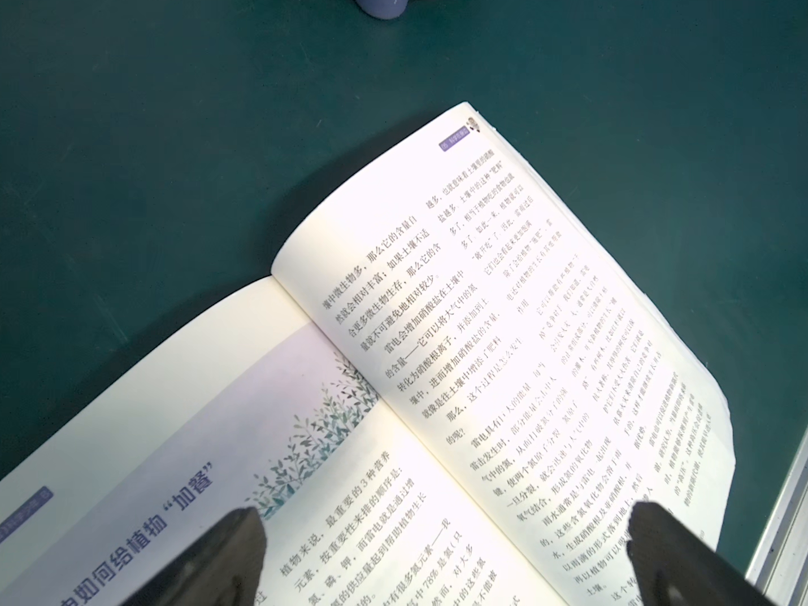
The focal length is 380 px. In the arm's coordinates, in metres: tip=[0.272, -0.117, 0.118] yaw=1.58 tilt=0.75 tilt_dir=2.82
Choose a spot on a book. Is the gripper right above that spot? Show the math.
Book: pixel (444, 395)
Going straight down, the gripper lands at: (398, 441)
Error right in the picture ≈ 0.018 m
Error up in the picture ≈ 0.019 m
Picture right, in the arm's axes = (cos(yaw), sin(yaw)) = (cos(1.58), sin(1.58)) = (-0.009, 1.000)
Picture up, in the arm's axes = (-sin(yaw), cos(yaw)) = (-1.000, -0.009)
Move = error right × picture right + error up × picture up = 0.018 × (-0.009, 1.000) + 0.019 × (-1.000, -0.009) = (-0.019, 0.018) m
Target = tip + move = (0.272, -0.117) + (-0.019, 0.018) = (0.253, -0.099) m
Distance to move = √((-0.019)² + 0.018²) = 0.026 m
Lined up (within 0.02 m)? 0.026 ≥ 0.02, so no
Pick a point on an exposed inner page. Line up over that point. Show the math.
Exposed inner page: pixel (448, 273)
Going straight down, the gripper lands at: (398, 441)
Error right in the picture ≈ 0.019 m
Error up in the picture ≈ 0.070 m
Picture right, in the arm's axes = (cos(yaw), sin(yaw)) = (cos(1.58), sin(1.58)) = (-0.009, 1.000)
Picture up, in the arm's axes = (-sin(yaw), cos(yaw)) = (-1.000, -0.009)
Move = error right × picture right + error up × picture up = 0.019 × (-0.009, 1.000) + 0.070 × (-1.000, -0.009) = (-0.070, 0.018) m
Target = tip + move = (0.272, -0.117) + (-0.070, 0.018) = (0.202, -0.099) m
Distance to move = √((-0.070)² + 0.018²) = 0.072 m
Lined up before moving (within 0.02 m)? 0.072 ≥ 0.02, so no
